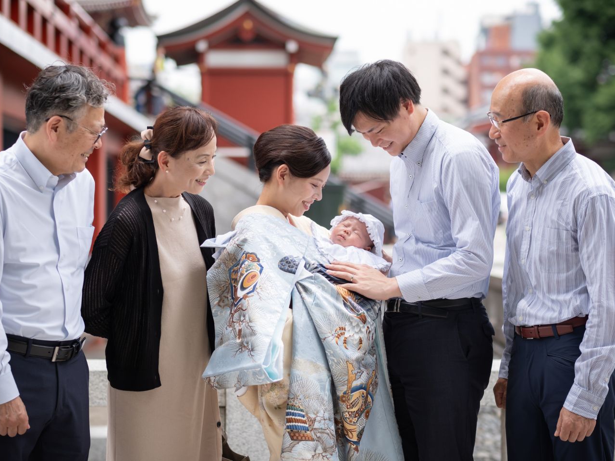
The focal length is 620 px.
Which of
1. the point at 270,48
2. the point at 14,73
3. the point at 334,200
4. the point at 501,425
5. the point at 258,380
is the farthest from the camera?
the point at 270,48

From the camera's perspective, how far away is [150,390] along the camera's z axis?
2289mm

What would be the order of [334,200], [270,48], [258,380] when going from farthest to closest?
[270,48]
[334,200]
[258,380]

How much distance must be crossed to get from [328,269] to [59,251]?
38.0 inches

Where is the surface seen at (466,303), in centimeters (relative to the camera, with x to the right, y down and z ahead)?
(60, 28, 234)

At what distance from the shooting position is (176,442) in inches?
92.2

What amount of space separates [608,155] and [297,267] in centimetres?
2586

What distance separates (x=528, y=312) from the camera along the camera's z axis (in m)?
2.26

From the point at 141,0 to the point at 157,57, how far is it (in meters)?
1.63

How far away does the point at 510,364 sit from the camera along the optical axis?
2.41m

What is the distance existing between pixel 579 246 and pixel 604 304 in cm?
21

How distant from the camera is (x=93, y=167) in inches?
421

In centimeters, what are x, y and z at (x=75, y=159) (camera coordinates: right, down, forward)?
(-81, -25, 214)

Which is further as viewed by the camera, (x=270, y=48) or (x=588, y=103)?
(x=588, y=103)

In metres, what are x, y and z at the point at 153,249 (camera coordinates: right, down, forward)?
(-0.57, 0.07, 2.25)

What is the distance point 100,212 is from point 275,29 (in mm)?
6694

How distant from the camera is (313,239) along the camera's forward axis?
2.43 m

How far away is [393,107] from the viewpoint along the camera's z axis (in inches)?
89.6

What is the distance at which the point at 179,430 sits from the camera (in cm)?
235

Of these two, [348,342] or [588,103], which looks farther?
[588,103]

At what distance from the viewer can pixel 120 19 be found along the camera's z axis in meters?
15.2

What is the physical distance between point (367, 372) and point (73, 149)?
1.31 metres

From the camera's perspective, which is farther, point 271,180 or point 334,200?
point 334,200
